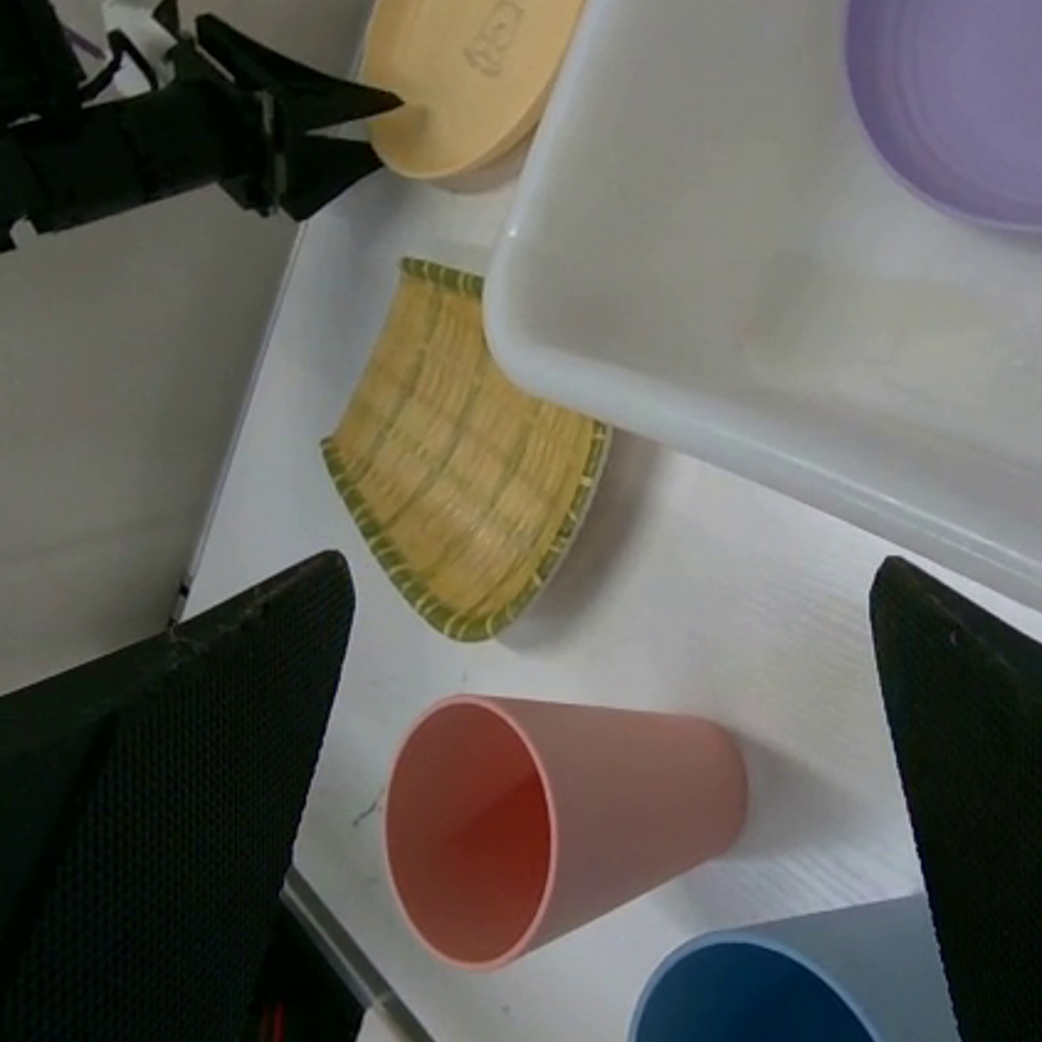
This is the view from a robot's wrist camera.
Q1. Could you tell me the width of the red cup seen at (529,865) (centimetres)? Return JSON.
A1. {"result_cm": 8.0}

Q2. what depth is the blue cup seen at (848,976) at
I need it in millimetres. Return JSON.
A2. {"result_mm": 236}

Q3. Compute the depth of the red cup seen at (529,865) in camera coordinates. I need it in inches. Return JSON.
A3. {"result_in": 14.4}

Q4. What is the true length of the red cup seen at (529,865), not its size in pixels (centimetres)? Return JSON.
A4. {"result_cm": 12.9}

